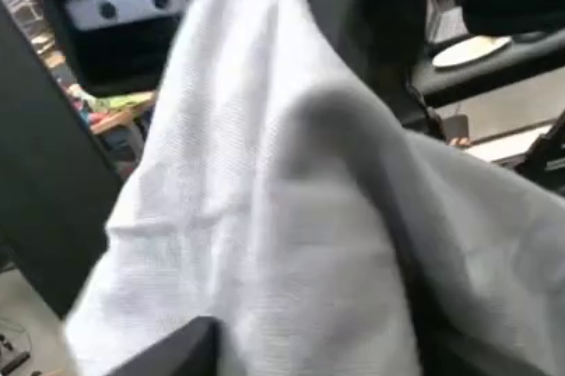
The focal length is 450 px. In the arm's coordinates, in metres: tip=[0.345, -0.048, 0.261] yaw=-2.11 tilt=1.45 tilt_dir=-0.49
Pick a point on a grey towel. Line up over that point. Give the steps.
Grey towel: pixel (295, 280)
Where the gripper would land: (313, 334)
Error right in the picture ≈ 0.004 m
Error up in the picture ≈ -0.012 m (measured parallel to the ground, though from here the point appears above the landing spot)
Picture right, in the arm's axes = (cos(yaw), sin(yaw)) = (cos(-2.11), sin(-2.11)) = (-0.513, -0.858)
Picture up, in the arm's axes = (-sin(yaw), cos(yaw)) = (0.858, -0.513)
Move = error right × picture right + error up × picture up = 0.004 × (-0.513, -0.858) + (-0.012) × (0.858, -0.513) = (-0.012, 0.003) m
Goal = tip + move = (0.345, -0.048) + (-0.012, 0.003) = (0.333, -0.045) m
Distance to move = √((-0.012)² + 0.003²) = 0.012 m
Already lined up (within 0.02 m)? 0.012 < 0.02, so yes
